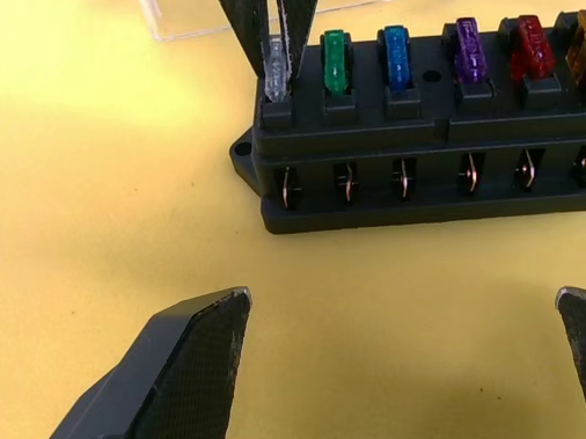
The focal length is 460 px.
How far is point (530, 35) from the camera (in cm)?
12.0
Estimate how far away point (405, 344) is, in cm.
11.9
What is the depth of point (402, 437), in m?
0.108
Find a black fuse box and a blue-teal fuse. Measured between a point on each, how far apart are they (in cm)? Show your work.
Black fuse box: at (370, 156), depth ≈ 12.3 cm
Blue-teal fuse: at (396, 35), depth ≈ 12.5 cm
Gap in the image plane ≈ 3.5 cm
Depth gap = 12.5 - 12.3 = 0.2 cm
Distance = √(gap in the image plane² + depth gap²) = √(3.5² + 0.2²) = 3.5 cm
